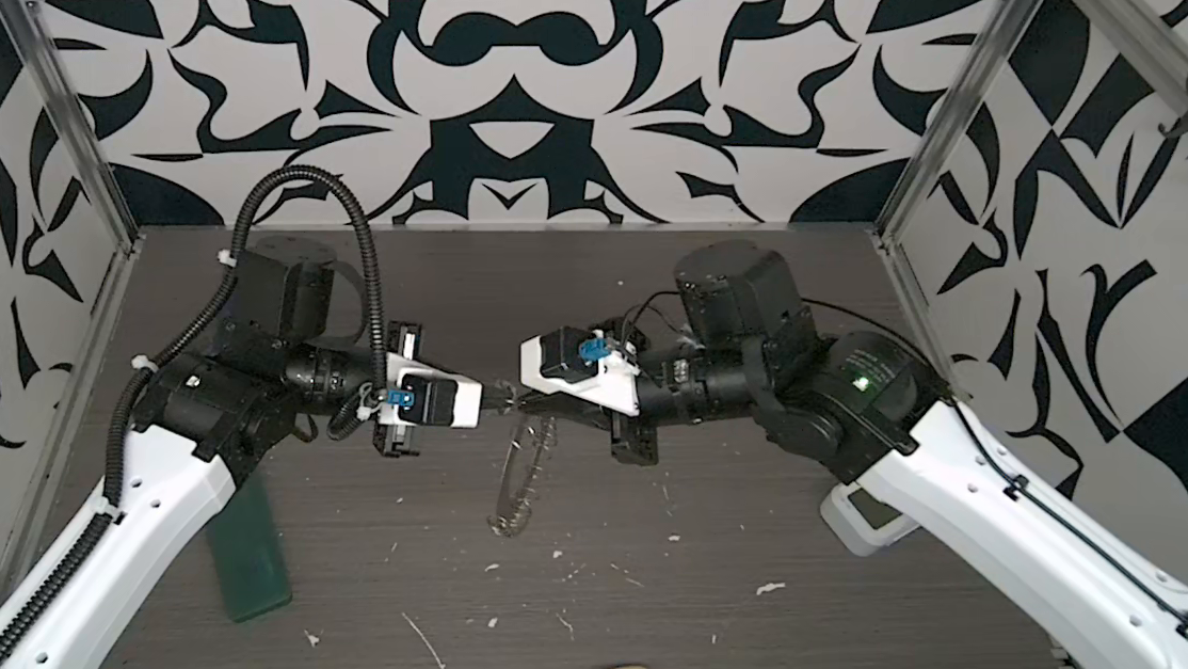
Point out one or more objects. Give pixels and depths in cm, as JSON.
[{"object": "green plastic card", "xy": [253, 563], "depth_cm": 88.1}]
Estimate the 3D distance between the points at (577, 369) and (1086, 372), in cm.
71.0
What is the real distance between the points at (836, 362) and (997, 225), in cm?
72.7
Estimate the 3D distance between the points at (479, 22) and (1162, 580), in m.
0.859
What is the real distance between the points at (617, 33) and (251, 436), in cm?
75.6
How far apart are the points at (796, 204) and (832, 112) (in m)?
0.168
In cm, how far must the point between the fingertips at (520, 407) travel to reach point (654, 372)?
12.5
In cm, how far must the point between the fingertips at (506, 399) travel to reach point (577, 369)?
13.4
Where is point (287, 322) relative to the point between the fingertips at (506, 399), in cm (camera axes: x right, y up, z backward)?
-15.3, 6.2, 9.2
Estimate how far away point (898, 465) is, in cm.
45.9
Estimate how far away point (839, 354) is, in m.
0.497
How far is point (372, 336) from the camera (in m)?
0.517
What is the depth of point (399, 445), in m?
0.589
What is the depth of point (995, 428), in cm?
103.7
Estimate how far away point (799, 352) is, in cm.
52.2
